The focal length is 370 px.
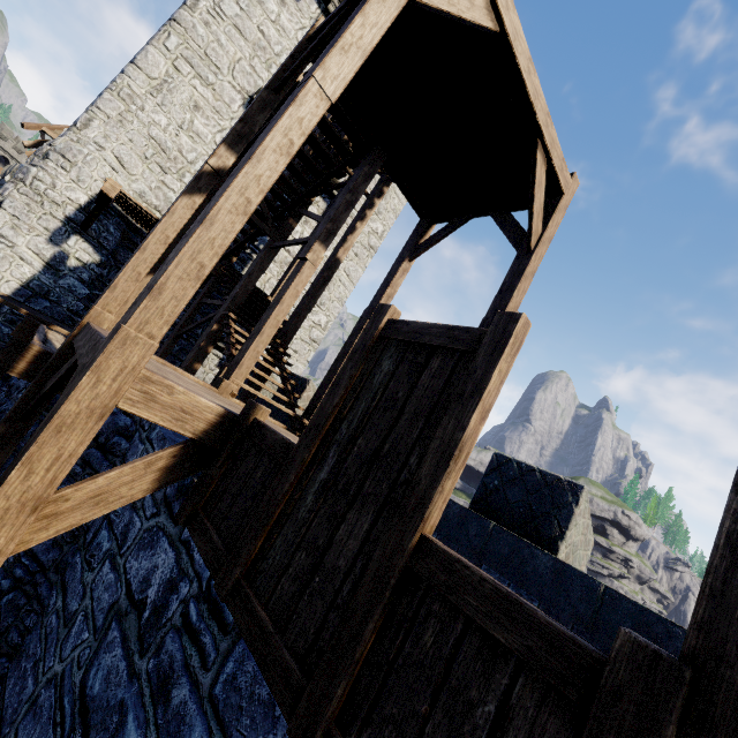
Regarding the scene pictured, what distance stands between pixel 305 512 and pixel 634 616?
147 inches

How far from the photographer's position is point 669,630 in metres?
3.50

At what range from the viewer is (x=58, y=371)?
14.4 feet

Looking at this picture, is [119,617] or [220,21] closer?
[119,617]

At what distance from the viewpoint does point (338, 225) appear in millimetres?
6879

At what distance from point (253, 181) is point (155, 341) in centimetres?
147

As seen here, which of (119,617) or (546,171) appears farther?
(546,171)

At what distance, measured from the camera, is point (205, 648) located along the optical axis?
7.36ft

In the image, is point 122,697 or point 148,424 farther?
point 148,424

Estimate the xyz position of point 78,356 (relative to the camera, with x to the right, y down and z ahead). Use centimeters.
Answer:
(-278, -12, 354)

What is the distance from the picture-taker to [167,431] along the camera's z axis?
4.70 m

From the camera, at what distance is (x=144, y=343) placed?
2.67m

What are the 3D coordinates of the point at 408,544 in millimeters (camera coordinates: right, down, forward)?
(180, 798, 1674)

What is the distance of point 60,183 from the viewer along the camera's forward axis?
30.4ft

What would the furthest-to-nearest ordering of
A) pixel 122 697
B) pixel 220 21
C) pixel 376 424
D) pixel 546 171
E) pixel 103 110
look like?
pixel 220 21 > pixel 103 110 > pixel 546 171 > pixel 122 697 > pixel 376 424

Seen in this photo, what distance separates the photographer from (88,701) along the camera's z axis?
2693mm

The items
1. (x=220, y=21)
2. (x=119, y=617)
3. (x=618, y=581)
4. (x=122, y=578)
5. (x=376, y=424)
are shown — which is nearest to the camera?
(x=376, y=424)

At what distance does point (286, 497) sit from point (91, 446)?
4204 mm

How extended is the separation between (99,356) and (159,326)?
424 millimetres

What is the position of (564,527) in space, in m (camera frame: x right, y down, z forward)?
(2.48, 2.01, 4.68)

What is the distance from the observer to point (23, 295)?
9000mm

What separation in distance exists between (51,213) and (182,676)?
11289 mm

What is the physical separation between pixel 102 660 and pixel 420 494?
9.96ft
